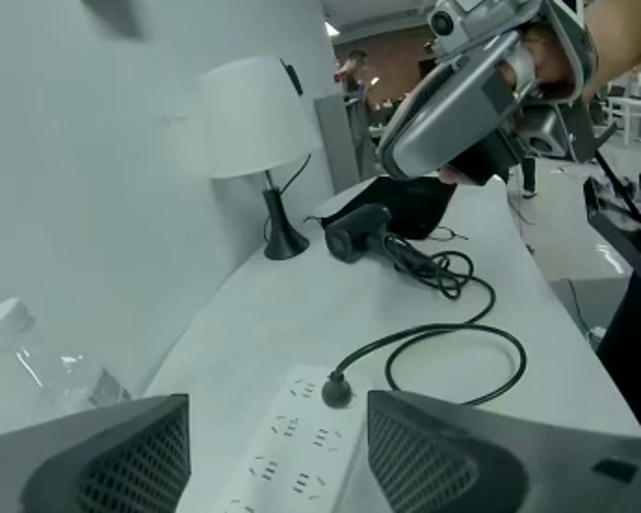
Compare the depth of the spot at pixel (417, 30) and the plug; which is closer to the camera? The plug.
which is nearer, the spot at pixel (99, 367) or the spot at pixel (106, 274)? The spot at pixel (99, 367).
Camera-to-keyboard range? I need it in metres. No keyboard visible.
